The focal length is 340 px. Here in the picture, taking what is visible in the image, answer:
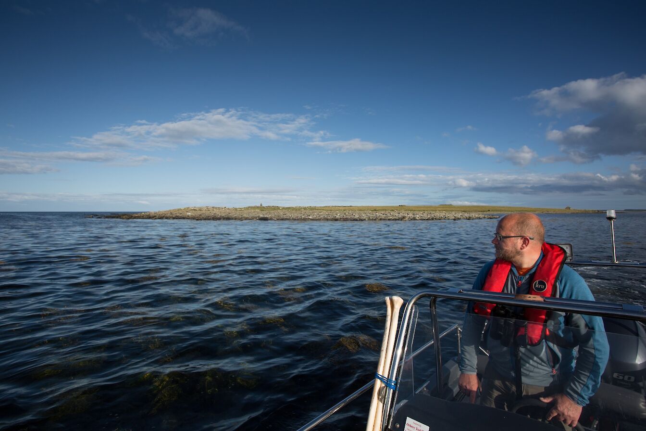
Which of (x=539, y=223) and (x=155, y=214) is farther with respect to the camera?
(x=155, y=214)

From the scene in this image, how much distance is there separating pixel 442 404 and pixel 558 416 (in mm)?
787

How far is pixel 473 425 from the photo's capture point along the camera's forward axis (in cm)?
253

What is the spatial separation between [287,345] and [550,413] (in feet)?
16.5

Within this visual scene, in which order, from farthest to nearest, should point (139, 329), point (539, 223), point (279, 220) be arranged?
point (279, 220)
point (139, 329)
point (539, 223)

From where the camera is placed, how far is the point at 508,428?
2.40 metres

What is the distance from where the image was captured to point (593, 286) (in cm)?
1191

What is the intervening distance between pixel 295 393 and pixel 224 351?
77.4 inches

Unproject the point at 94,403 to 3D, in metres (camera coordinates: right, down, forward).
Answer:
(-3.18, 2.63, 4.71)

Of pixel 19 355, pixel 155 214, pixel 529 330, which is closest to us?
pixel 529 330

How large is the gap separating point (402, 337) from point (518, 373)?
898 millimetres

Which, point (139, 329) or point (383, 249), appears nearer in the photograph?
point (139, 329)

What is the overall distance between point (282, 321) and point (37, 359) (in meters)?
4.56

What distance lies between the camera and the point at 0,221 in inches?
2462

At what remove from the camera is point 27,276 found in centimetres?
1246

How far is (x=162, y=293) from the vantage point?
1019 centimetres

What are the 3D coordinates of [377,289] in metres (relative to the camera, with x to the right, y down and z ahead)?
(1.74, 2.37, 10.84)

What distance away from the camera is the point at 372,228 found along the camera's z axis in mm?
37125

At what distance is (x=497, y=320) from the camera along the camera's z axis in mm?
2701

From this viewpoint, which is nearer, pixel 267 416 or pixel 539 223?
pixel 539 223

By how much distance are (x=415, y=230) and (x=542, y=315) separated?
33150 millimetres

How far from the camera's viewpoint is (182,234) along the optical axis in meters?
29.5

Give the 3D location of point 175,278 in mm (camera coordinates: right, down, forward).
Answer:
(-5295, 2272, 12133)
